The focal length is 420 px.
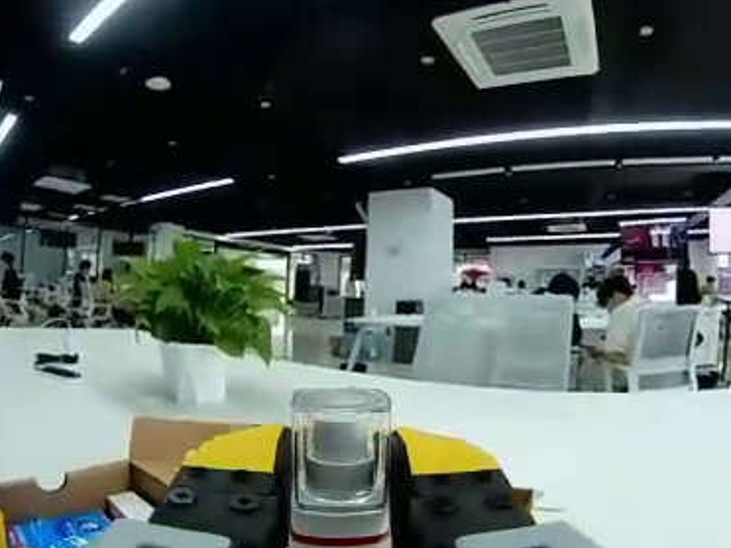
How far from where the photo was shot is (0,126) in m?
2.774

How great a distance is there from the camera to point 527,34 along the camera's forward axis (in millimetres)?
2042

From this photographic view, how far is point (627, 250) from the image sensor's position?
2927 millimetres

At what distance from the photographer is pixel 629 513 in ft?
1.101

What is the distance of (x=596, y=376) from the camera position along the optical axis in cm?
232.0

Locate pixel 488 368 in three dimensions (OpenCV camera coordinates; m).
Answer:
(0.344, 0.265, 1.104)

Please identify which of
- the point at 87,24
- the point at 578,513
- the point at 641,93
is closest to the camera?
the point at 578,513

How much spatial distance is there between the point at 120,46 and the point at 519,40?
2806mm

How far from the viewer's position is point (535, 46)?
7.046 ft

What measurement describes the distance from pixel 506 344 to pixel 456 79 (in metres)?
2.511

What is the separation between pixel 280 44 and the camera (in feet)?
8.371

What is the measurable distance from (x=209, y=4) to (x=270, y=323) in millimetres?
2327

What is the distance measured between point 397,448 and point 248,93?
142.86 inches

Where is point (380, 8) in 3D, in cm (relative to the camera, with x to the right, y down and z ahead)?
(12.7, -163.6, 219.5)

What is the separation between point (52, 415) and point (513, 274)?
5.227m

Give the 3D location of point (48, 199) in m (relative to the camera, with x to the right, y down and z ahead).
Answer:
(-4.178, -0.923, 4.239)

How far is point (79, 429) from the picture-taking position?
1.659 feet

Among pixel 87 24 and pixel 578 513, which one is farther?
pixel 87 24

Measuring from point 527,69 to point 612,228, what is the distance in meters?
3.322

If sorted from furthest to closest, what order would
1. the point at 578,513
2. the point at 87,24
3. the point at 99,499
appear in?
1. the point at 87,24
2. the point at 578,513
3. the point at 99,499

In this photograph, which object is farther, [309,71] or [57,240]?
[57,240]

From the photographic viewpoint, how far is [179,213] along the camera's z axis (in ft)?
16.799
